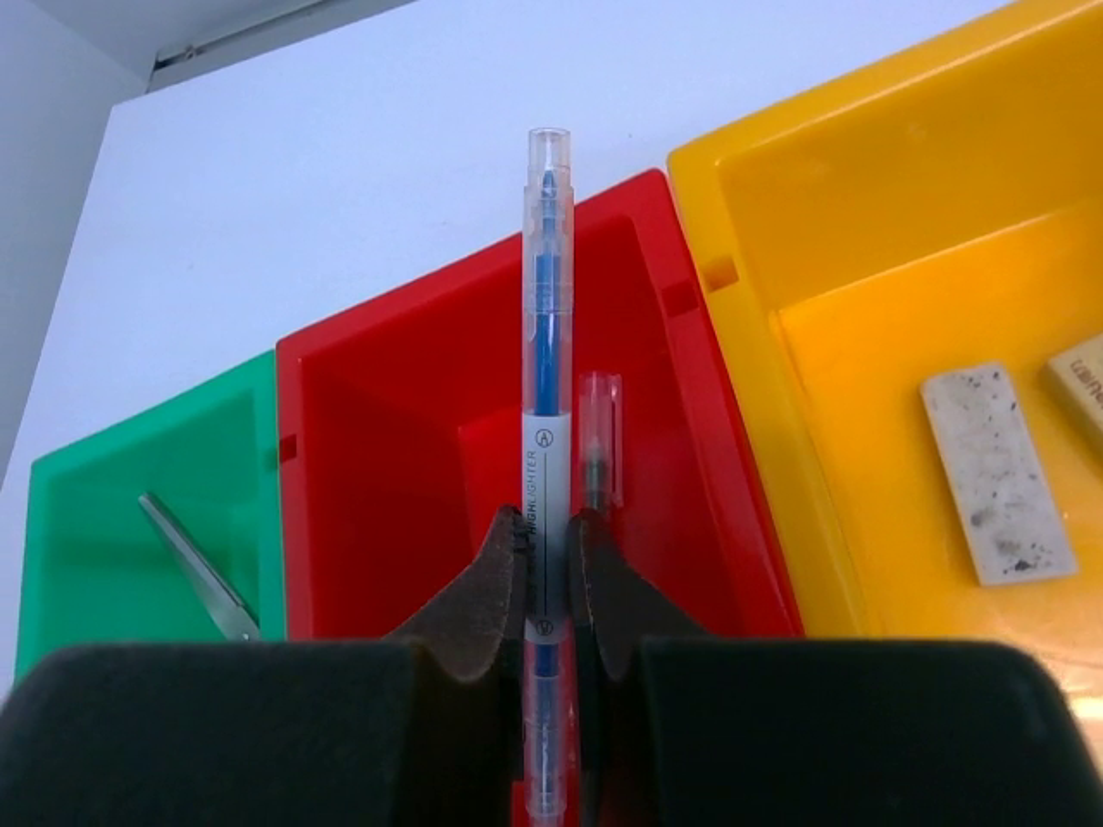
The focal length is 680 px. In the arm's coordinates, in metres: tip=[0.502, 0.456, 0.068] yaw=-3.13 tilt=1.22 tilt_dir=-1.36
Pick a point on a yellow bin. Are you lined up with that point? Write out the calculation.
Yellow bin: at (893, 228)
Spot straight below the gripper: (649, 555)
Error right in the image ≈ 0.079 m
Error up in the image ≈ 0.078 m
Image right, in the arm's axes = (cos(yaw), sin(yaw)) = (cos(-3.13), sin(-3.13)) = (-1.000, -0.012)
Image up, in the arm's axes = (-sin(yaw), cos(yaw)) = (0.012, -1.000)
Move = error right × image right + error up × image up = 0.079 × (-1.000, -0.012) + 0.078 × (0.012, -1.000) = (-0.078, -0.079) m
New position = tip + move = (0.502, 0.456) + (-0.078, -0.079) = (0.424, 0.377) m
Length of the move = √((-0.078)² + (-0.079)²) = 0.111 m
Lined up (within 0.02 m)? 0.111 ≥ 0.02, so no
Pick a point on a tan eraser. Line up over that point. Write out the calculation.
Tan eraser: at (1074, 371)
Spot straight below the gripper: (649, 555)
Error right in the image ≈ 0.111 m
Error up in the image ≈ 0.036 m
Image right, in the arm's axes = (cos(yaw), sin(yaw)) = (cos(-3.13), sin(-3.13)) = (-1.000, -0.012)
Image up, in the arm's axes = (-sin(yaw), cos(yaw)) = (0.012, -1.000)
Move = error right × image right + error up × image up = 0.111 × (-1.000, -0.012) + 0.036 × (0.012, -1.000) = (-0.111, -0.037) m
New position = tip + move = (0.502, 0.456) + (-0.111, -0.037) = (0.391, 0.419) m
Length of the move = √((-0.111)² + (-0.037)²) = 0.117 m
Lined up already (within 0.02 m)? 0.117 ≥ 0.02, so no
